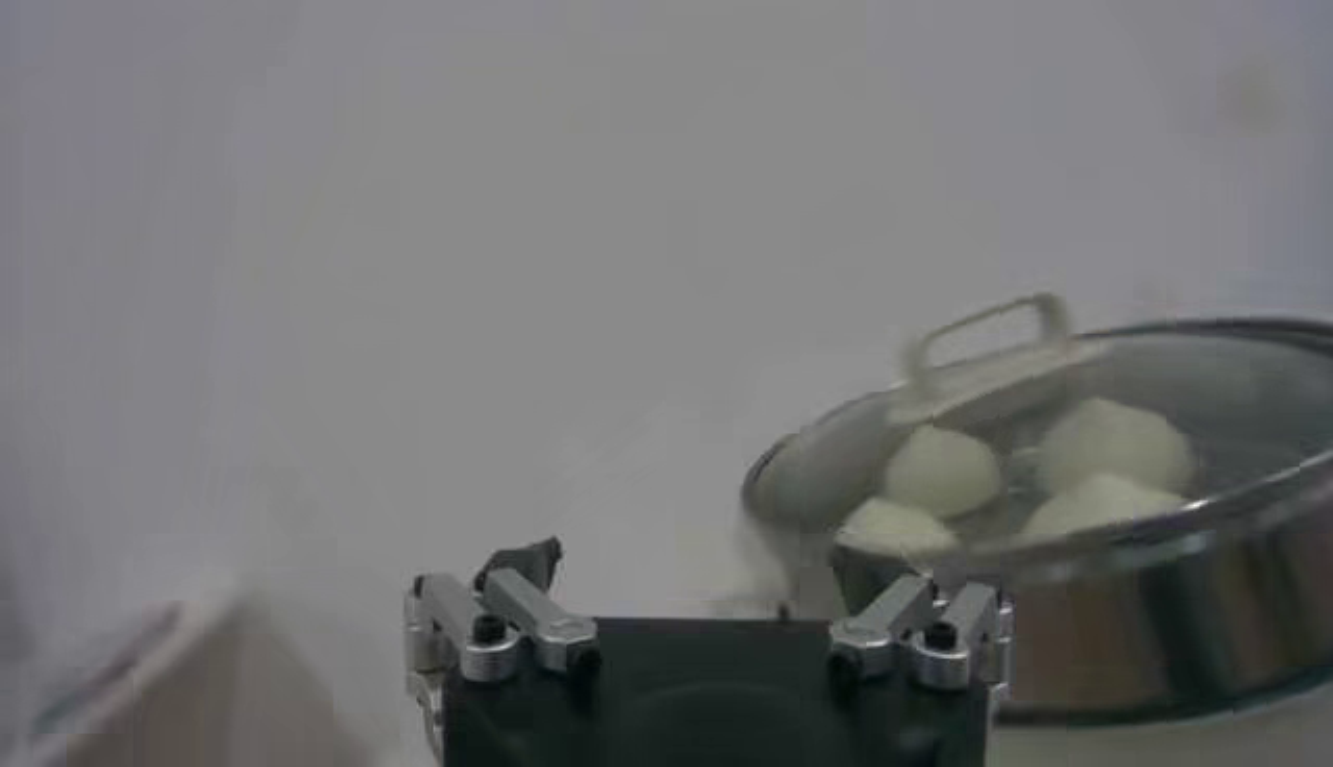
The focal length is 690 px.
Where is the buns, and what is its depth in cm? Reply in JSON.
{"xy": [942, 467], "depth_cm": 43.1}
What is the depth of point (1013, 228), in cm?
66.6
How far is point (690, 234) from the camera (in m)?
0.657
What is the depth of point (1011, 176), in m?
0.658
